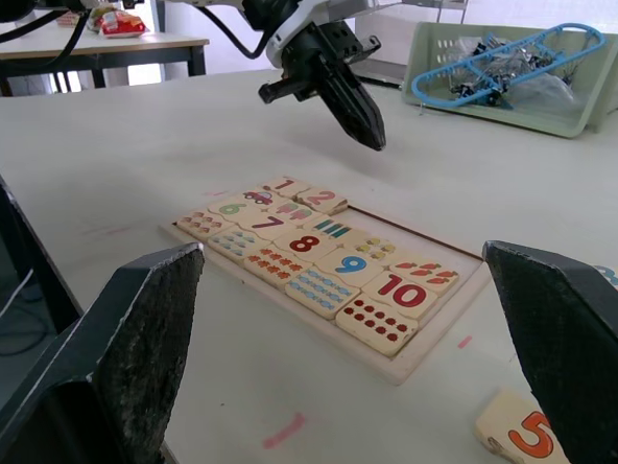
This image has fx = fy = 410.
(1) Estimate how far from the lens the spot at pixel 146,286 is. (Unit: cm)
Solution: 7.1 centimetres
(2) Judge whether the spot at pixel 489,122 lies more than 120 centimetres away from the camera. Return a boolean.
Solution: False
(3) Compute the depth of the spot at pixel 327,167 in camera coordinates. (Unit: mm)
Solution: 393 millimetres
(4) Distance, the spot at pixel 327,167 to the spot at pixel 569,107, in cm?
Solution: 37.3 centimetres
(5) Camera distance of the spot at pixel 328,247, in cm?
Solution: 26.8 centimetres
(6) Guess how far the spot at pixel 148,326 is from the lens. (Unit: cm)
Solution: 7.1 centimetres
